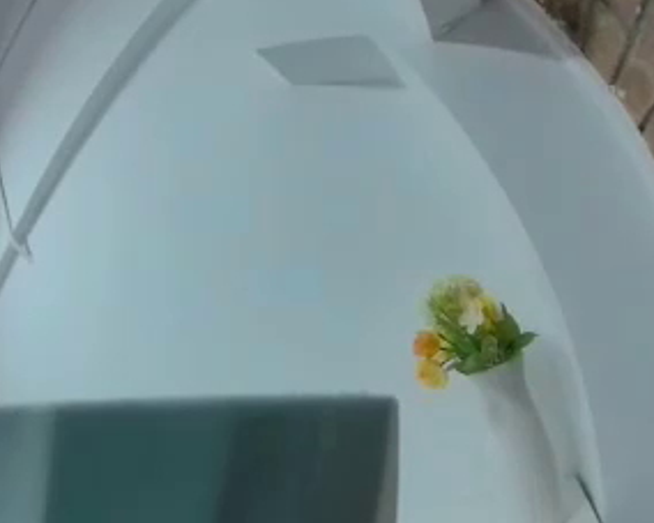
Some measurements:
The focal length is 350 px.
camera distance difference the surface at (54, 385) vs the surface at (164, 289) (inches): 7.8
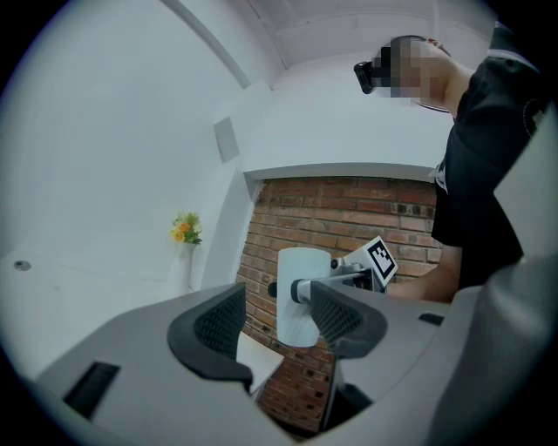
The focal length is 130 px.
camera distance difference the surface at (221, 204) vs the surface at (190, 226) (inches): 6.2
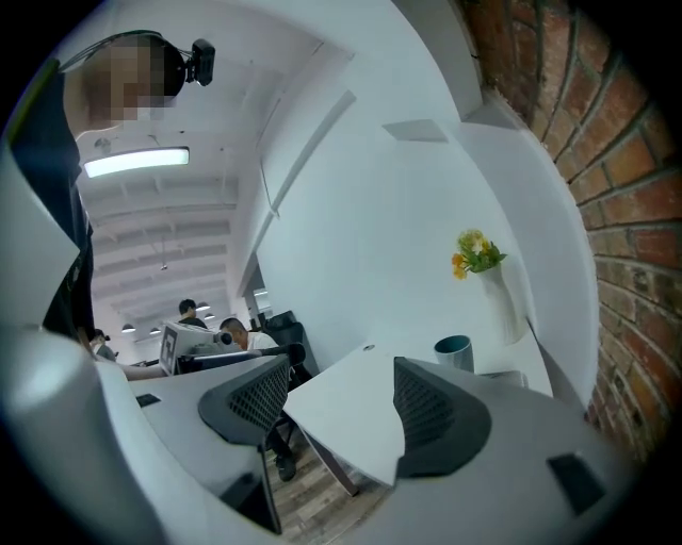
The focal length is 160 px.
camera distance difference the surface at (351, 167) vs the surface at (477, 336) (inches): 13.7
